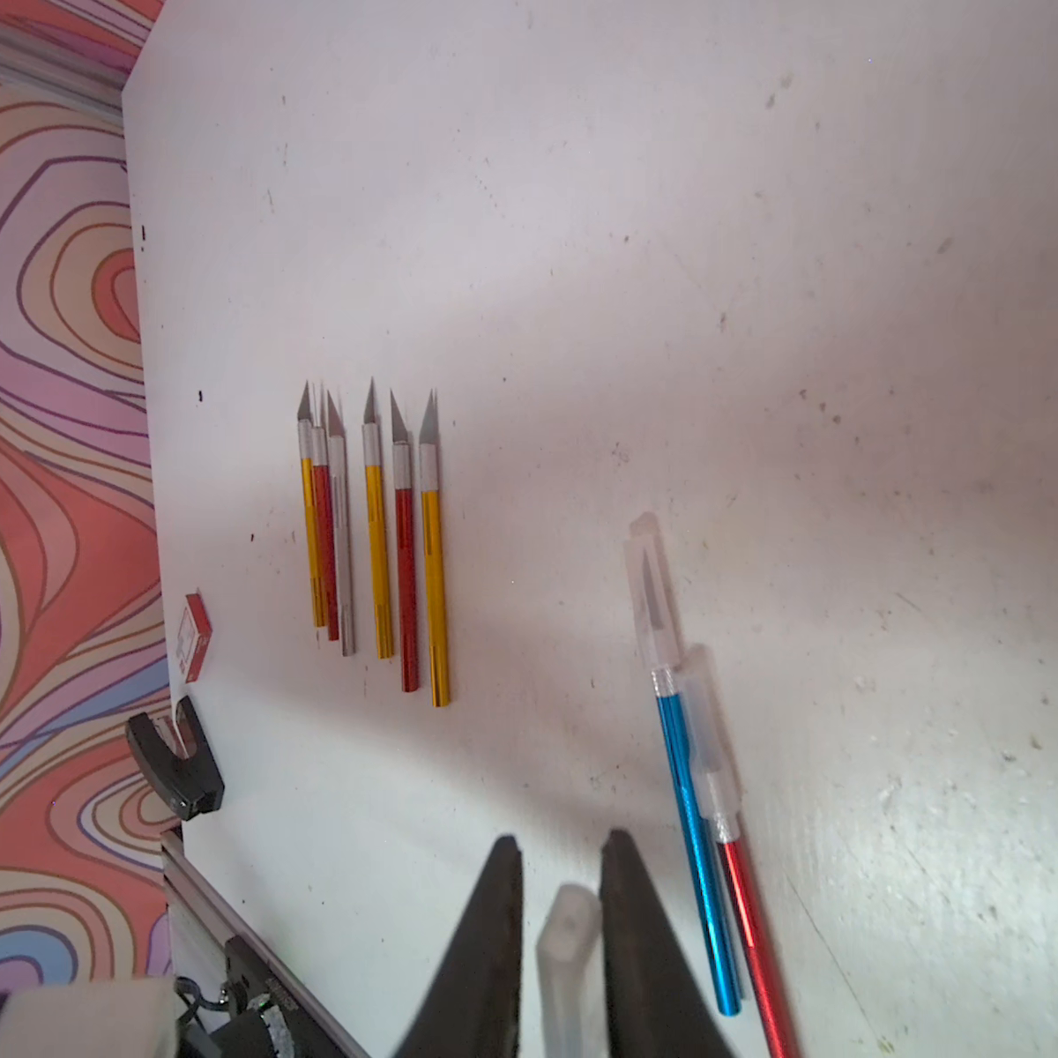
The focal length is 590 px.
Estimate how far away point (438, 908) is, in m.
0.297
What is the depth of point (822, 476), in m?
0.162
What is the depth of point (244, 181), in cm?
39.9
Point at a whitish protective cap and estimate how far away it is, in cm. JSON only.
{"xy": [657, 633], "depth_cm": 19.2}
